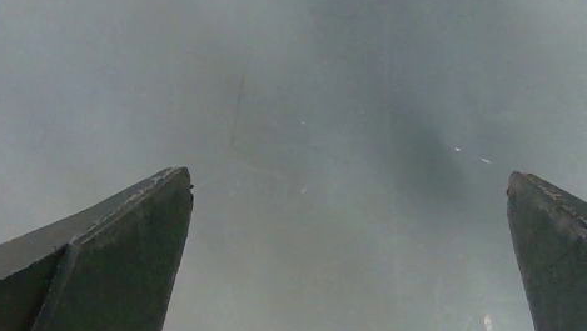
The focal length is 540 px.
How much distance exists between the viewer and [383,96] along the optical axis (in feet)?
0.623

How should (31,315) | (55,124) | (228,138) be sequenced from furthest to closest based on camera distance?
(55,124), (228,138), (31,315)

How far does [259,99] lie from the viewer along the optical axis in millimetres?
205

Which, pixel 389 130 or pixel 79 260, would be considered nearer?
pixel 79 260

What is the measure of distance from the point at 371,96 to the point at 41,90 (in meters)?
0.139

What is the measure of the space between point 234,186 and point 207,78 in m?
0.043

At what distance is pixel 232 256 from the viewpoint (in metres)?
0.224

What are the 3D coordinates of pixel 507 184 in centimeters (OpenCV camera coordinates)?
(7.5, 0.7, 18.2)

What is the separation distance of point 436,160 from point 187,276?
0.113m

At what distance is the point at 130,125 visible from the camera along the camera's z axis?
0.740 feet

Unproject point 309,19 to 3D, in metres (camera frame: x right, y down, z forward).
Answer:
(0.006, -0.053, 0.192)

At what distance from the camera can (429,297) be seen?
0.201 metres

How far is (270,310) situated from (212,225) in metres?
0.041

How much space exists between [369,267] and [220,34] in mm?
104

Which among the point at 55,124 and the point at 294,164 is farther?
the point at 55,124

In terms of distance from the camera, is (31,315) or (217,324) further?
(217,324)

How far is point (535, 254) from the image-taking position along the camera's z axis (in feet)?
0.410

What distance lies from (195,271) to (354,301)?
67 mm

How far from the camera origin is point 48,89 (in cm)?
23.4

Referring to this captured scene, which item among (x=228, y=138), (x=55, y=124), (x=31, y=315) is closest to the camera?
(x=31, y=315)

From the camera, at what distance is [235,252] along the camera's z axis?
0.223 m

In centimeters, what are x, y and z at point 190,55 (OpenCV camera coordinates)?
(-3.9, -4.3, 21.1)

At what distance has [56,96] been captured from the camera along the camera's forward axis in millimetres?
234
